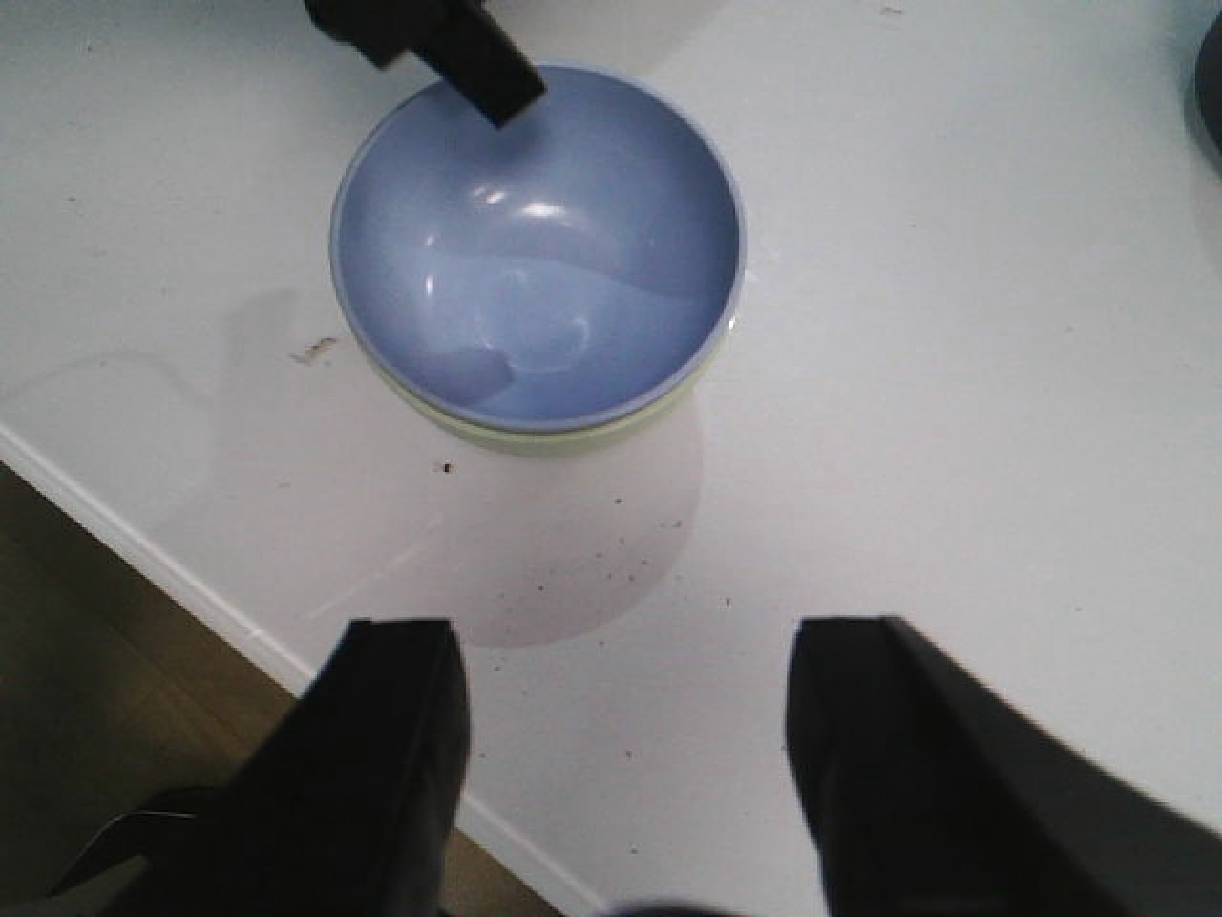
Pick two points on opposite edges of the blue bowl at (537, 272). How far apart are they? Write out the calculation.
True span ~ 13.4 cm
Opposite edges: (337, 286), (742, 219)
Span in the image = sqrt((742 - 337)**2 + (286 - 219)**2) = 411 px
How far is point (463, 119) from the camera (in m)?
0.33
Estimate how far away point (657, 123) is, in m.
0.33
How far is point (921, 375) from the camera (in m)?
0.37
